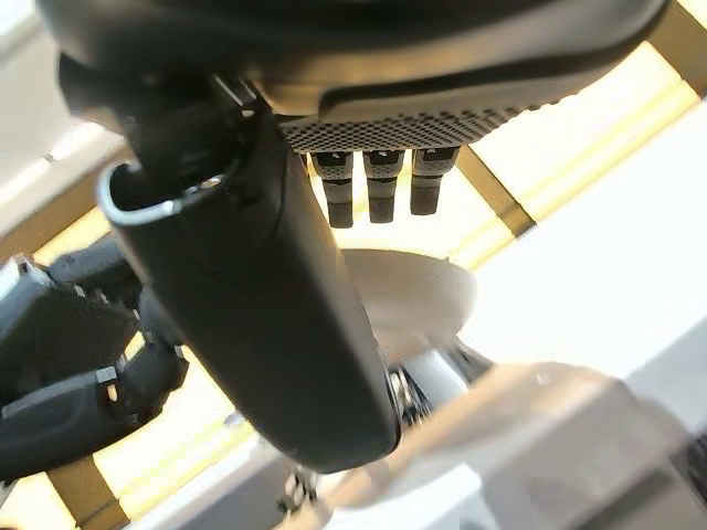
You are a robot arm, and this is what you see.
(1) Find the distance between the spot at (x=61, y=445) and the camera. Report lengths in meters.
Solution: 0.155
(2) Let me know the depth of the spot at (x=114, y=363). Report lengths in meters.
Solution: 0.184
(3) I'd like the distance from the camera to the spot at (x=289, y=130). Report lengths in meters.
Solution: 0.071
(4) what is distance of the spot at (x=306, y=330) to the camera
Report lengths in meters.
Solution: 0.070
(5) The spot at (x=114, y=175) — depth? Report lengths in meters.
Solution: 0.058
